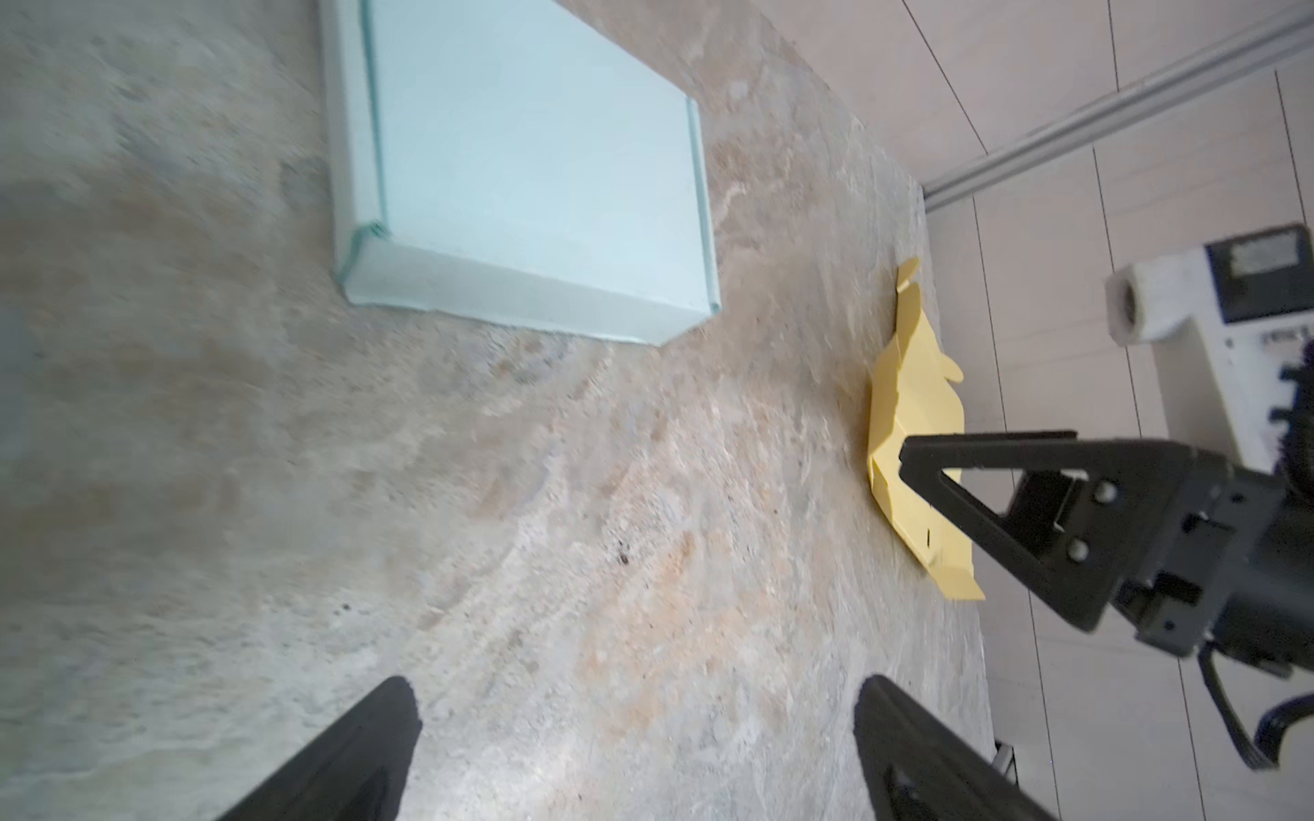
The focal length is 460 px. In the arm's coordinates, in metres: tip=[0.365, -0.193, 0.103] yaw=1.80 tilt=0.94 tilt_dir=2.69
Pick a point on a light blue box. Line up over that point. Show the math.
Light blue box: pixel (517, 146)
Spot straight below the gripper: (451, 635)
Offset right in the picture: about -0.008 m (measured parallel to the ground, though from here the point appears right of the landing spot)
Offset up in the picture: about 0.157 m
Picture right, in the arm's axes = (cos(yaw), sin(yaw)) = (cos(1.80), sin(1.80)) = (-0.227, 0.974)
Picture up, in the arm's axes = (-sin(yaw), cos(yaw)) = (-0.974, -0.227)
Move = offset right * picture right + offset up * picture up = -0.008 * (-0.227, 0.974) + 0.157 * (-0.974, -0.227) = (-0.151, -0.043) m
New position = tip + move = (0.365, -0.193) + (-0.151, -0.043) = (0.214, -0.236) m
Distance to move = sqrt((-0.151)^2 + (-0.043)^2) = 0.157 m
Lined up to begin with (within 0.02 m)? 0.157 >= 0.02, so no
